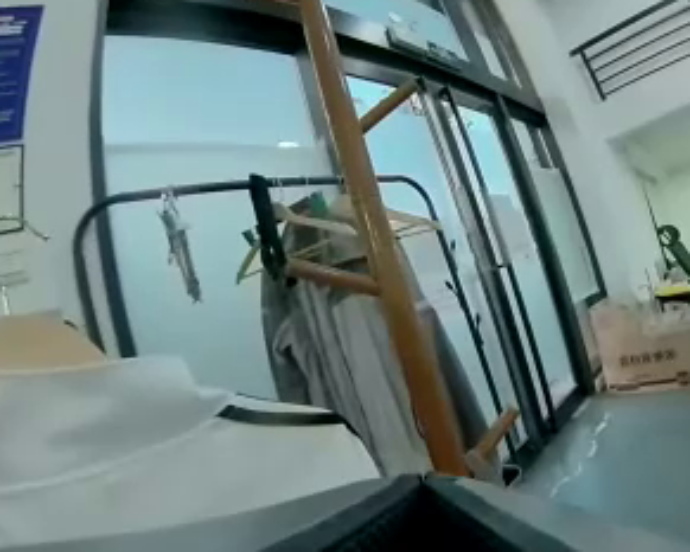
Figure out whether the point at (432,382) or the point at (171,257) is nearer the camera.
The point at (432,382).
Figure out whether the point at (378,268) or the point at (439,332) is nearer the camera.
The point at (378,268).
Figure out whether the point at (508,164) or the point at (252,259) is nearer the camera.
The point at (252,259).
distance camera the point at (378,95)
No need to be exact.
Roughly 1846 mm.
